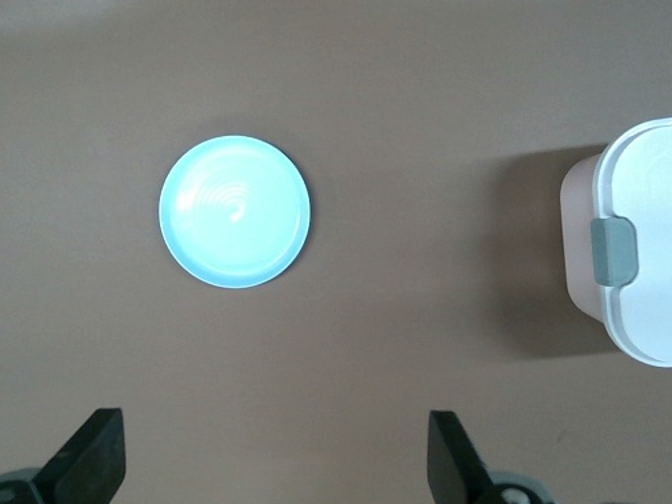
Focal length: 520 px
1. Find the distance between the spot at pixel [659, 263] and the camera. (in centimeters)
50.3 centimeters
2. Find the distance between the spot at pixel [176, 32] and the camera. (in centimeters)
62.4 centimeters
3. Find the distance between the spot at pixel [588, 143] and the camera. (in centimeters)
64.6 centimeters
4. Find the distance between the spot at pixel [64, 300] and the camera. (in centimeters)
64.3 centimeters
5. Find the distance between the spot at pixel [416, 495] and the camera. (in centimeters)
67.2 centimeters
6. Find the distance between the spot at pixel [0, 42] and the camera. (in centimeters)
61.9 centimeters
